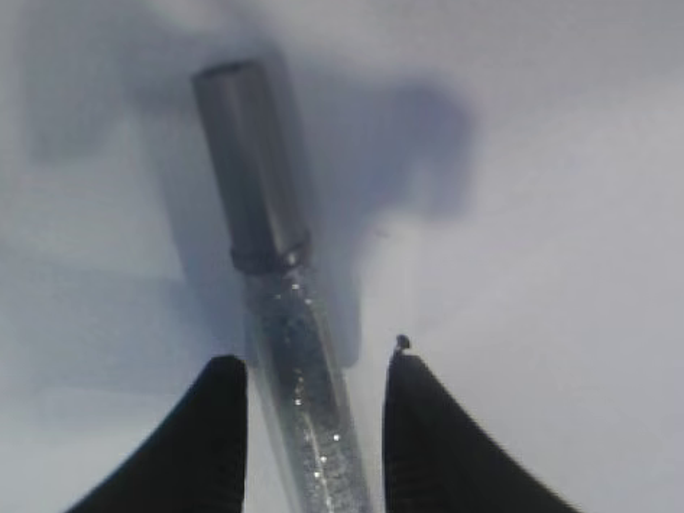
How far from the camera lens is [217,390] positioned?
103 millimetres

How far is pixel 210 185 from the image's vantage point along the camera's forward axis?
120 mm

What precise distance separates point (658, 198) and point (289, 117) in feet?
0.246

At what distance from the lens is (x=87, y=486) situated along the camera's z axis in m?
0.136

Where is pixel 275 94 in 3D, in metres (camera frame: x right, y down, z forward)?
(-0.011, -0.027, 0.115)

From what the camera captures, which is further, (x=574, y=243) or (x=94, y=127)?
(x=574, y=243)

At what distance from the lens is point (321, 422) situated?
0.134 meters

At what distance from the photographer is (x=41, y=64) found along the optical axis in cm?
10.7

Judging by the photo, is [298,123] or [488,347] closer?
[298,123]

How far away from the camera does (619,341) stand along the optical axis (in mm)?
153

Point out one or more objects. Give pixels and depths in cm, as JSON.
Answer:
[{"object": "glue", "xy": [291, 374], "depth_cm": 13.0}]

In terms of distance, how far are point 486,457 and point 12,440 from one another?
0.287 feet

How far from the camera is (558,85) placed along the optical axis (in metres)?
0.129

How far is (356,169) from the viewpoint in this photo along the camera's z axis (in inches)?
4.94

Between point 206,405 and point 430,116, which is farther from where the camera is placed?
point 430,116

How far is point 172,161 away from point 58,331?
3.6 cm

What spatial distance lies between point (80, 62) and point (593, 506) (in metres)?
0.143

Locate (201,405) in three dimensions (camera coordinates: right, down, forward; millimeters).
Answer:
(-20, 21, 99)
